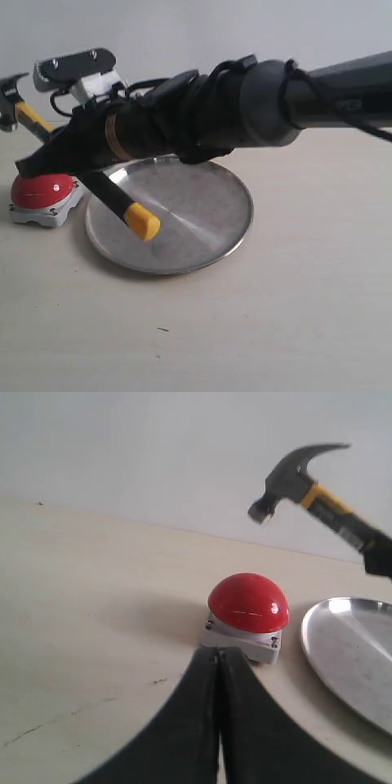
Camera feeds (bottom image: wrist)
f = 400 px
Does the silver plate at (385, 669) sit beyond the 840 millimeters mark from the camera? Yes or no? no
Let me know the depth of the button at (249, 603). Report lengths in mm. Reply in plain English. Looking through the camera, the button at (249, 603) is about 360 millimeters away.
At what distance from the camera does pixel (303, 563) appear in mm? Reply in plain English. The picture puts pixel (303, 563) at a depth of 660 millimeters.
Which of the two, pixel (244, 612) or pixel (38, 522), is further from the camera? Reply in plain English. Comparing how far pixel (244, 612) and pixel (38, 522) are from the camera, the farther is pixel (38, 522).
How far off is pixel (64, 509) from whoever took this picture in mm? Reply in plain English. The distance from the camera to pixel (64, 509) is 661 millimeters.
